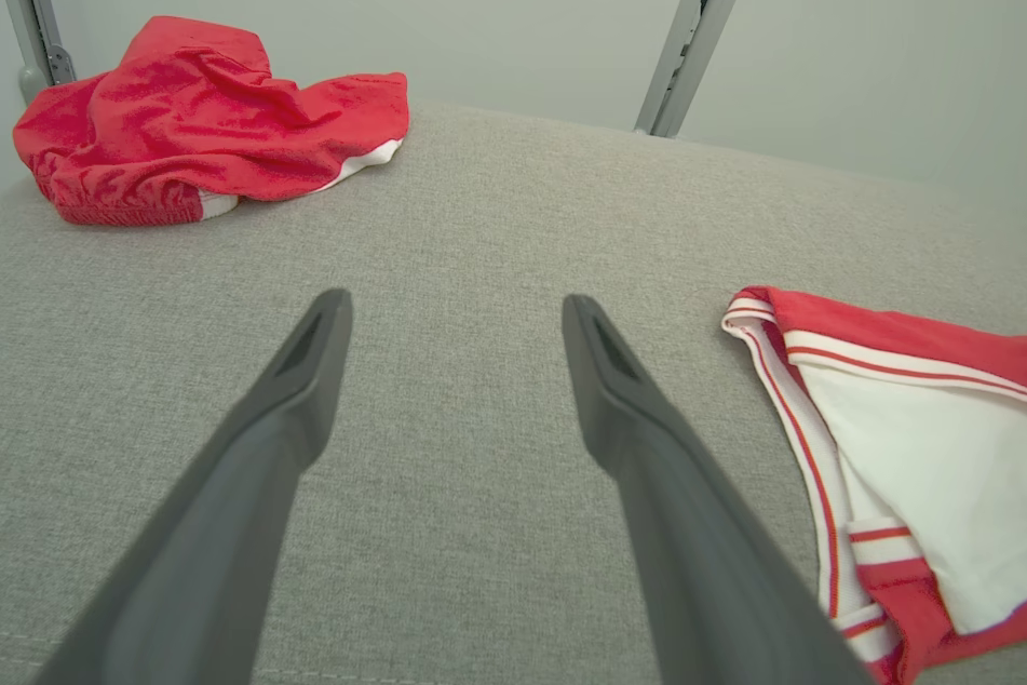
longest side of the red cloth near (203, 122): 27.2 cm
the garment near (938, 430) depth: 23.4 cm
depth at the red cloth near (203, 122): 34.1 cm
